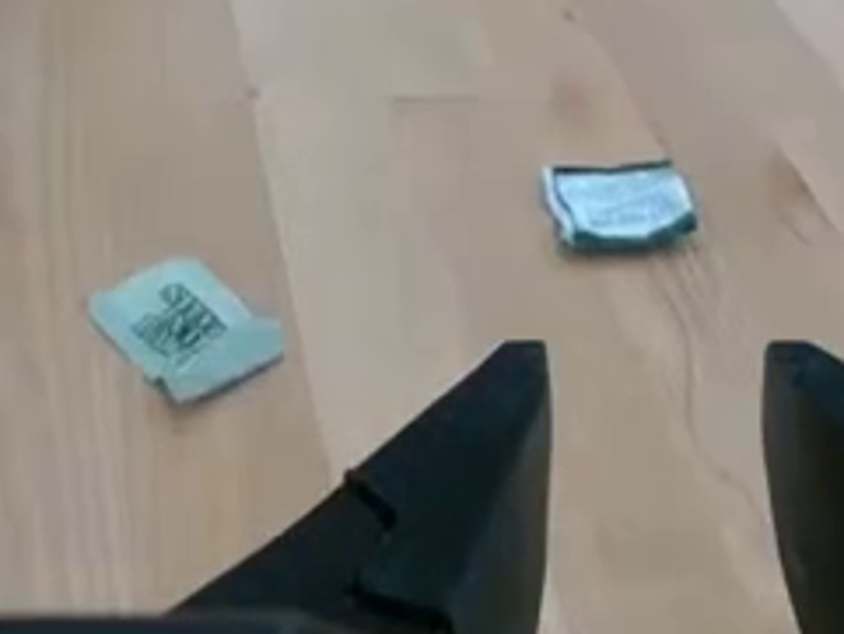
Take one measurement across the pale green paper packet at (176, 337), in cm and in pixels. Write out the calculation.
Actual size ~ 3.2 cm
Edge pixels: (141, 373), (226, 288)
Size in the image = sqrt((226 - 141)**2 + (373 - 288)**2) = 120 px
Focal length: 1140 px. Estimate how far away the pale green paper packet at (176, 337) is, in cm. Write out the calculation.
Depth = focal length * actual size / size in the image = 1140 * 3.2 / 120 = 30.4 cm
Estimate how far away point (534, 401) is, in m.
0.09
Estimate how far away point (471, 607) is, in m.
0.06
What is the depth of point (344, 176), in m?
0.36
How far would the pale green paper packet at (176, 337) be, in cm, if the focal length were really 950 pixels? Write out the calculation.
Depth = focal length * actual size / size in the image = 950 * 3.2 / 120 = 25.3 cm
